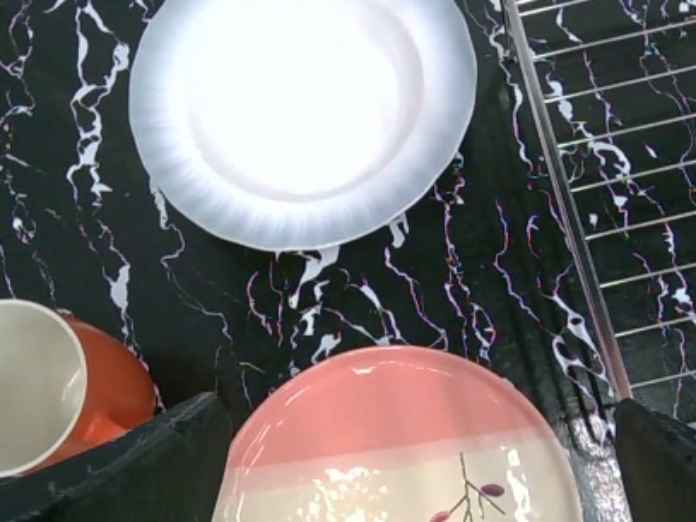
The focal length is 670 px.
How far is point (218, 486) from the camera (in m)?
0.14
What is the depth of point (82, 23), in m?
0.45
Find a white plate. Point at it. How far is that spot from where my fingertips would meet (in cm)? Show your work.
Where the fingertips would meet: pixel (423, 407), depth ≈ 14.9 cm
White plate: pixel (301, 83), depth ≈ 42.4 cm
Ahead = object depth − fingertip depth = 42.4 − 14.9 = 27.5 cm
Right of the fingertips ≈ -8.1 cm
Down from the fingertips ≈ -17.1 cm
Distance = √(ahead² + right² + down²) = √(27.5² + (-8.1)² + (-17.1)²) = 33.4 cm
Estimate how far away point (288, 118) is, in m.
0.42
